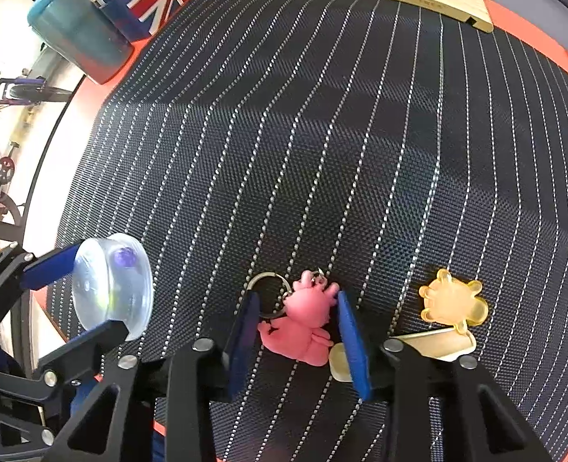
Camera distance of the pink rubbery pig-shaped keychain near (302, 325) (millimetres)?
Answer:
117 millimetres
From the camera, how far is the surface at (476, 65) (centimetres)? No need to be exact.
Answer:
13 centimetres
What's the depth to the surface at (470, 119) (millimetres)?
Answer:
123 millimetres
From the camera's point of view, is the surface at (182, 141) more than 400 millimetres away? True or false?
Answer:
false
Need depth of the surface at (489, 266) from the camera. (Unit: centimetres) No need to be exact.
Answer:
11 centimetres
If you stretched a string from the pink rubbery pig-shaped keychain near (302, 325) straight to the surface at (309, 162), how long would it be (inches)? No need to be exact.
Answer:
3 inches
